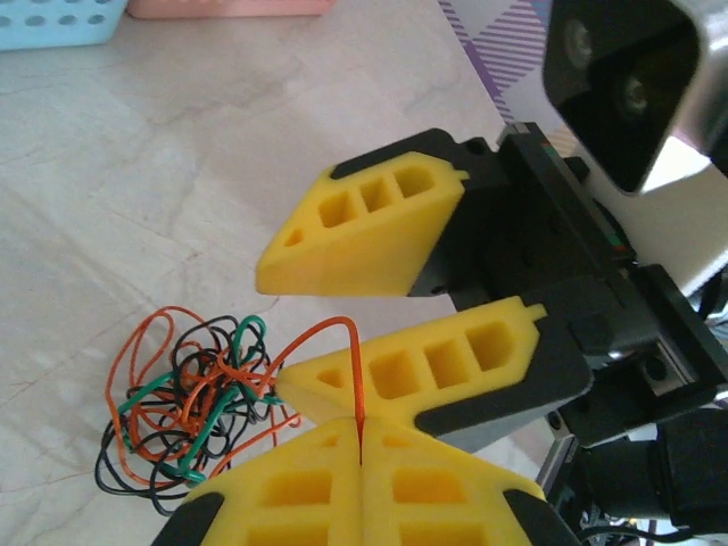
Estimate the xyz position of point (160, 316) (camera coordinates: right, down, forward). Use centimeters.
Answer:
(-9.8, 2.1, 22.2)

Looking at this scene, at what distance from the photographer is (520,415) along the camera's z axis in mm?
96

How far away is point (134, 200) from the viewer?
0.767 feet

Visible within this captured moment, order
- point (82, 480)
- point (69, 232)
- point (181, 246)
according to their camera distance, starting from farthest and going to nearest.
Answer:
point (181, 246), point (69, 232), point (82, 480)

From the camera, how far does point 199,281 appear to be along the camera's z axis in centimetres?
24.2

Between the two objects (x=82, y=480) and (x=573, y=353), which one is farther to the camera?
(x=82, y=480)

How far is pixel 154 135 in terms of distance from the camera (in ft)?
0.831

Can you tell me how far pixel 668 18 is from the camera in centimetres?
6.6

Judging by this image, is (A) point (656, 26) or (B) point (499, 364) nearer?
(A) point (656, 26)

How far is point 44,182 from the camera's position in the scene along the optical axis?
0.209 meters

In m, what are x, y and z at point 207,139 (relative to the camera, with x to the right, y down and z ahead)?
(-0.093, -0.084, 0.276)

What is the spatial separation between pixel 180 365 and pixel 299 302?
87 mm

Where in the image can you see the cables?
[189,398]

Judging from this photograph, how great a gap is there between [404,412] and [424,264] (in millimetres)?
63

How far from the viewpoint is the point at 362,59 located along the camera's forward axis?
41.6cm

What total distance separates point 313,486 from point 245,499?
0.013 meters

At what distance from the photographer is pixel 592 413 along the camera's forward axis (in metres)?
0.121

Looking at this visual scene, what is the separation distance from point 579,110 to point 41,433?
21.6 cm
